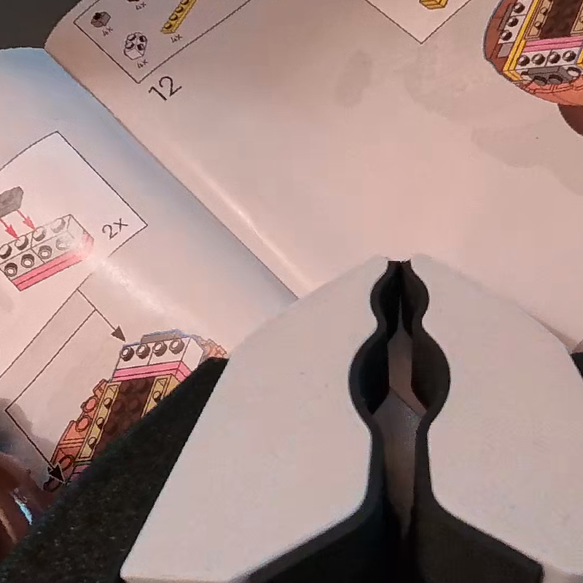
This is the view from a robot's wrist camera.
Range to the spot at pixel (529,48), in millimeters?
154 millimeters
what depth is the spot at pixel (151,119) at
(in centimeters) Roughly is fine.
17 centimeters
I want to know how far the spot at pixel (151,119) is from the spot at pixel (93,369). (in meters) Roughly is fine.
0.07 meters
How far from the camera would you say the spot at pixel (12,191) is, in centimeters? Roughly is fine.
17 centimeters
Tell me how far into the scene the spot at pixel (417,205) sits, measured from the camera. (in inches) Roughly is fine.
6 inches
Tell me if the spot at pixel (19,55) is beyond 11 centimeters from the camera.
yep
